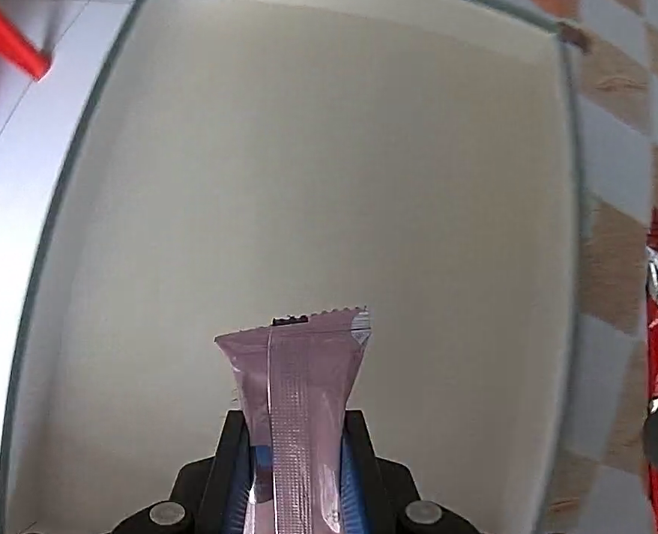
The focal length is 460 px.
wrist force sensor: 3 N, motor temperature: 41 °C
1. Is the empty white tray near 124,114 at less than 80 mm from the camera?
No.
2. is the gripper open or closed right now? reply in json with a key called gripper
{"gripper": "closed"}
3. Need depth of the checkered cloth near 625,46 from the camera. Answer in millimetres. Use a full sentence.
Along the camera's viewing axis, the checkered cloth near 625,46 is 258 mm out.
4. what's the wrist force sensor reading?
the wrist force sensor reads 3 N.
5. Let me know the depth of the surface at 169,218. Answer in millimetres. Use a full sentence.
In camera coordinates, the surface at 169,218 has a depth of 191 mm.
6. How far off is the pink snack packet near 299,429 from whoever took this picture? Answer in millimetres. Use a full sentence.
The picture puts the pink snack packet near 299,429 at a depth of 106 mm.
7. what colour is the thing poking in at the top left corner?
red
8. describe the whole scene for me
a black gripper is holding a pink wrapped packet over a big off-white tray or box with a grey-green rim. there's a pale surface on the left with something red at the corner, and a checkered brown and white surface on the right with something red and shiny at the edge.
